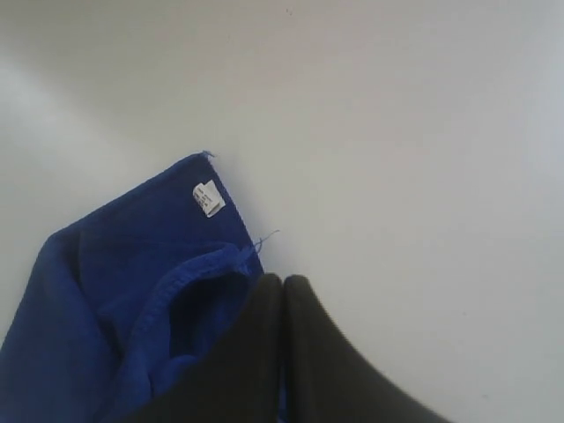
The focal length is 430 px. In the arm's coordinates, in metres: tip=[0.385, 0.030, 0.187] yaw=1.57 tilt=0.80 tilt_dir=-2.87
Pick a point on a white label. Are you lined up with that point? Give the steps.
White label: at (209, 197)
Where the gripper would land if it went straight down: (347, 352)
Offset right in the image ~ -0.099 m
Offset up in the image ~ 0.111 m
Image right, in the arm's axes = (cos(yaw), sin(yaw)) = (cos(1.57), sin(1.57)) = (0.001, 1.000)
Image up, in the arm's axes = (-sin(yaw), cos(yaw)) = (-1.000, 0.001)
Move = offset right * image right + offset up * image up = -0.099 * (0.001, 1.000) + 0.111 * (-1.000, 0.001) = (-0.111, -0.099) m
New position = tip + move = (0.385, 0.030) + (-0.111, -0.099) = (0.274, -0.069) m
Length of the move = sqrt((-0.111)**2 + (-0.099)**2) = 0.149 m
Lined up (within 0.02 m)? 0.149 >= 0.02, so no
